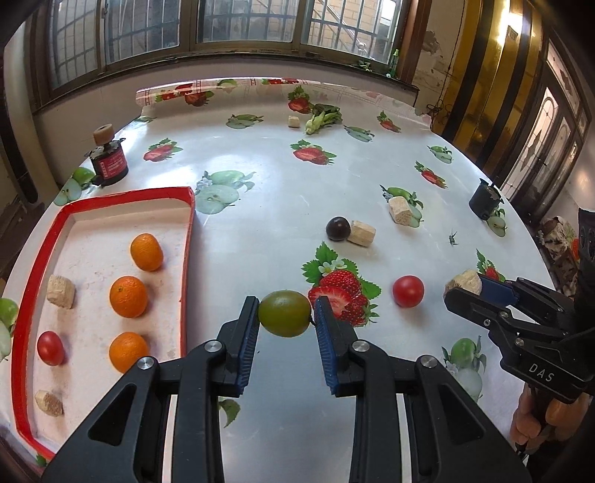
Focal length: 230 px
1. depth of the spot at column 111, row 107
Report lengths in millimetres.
946 millimetres
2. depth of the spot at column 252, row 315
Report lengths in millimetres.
103 millimetres
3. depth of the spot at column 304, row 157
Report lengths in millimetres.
359 millimetres
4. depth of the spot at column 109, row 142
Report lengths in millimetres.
245 millimetres
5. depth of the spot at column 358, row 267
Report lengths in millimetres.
229 millimetres
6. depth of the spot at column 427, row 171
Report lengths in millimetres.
413 millimetres
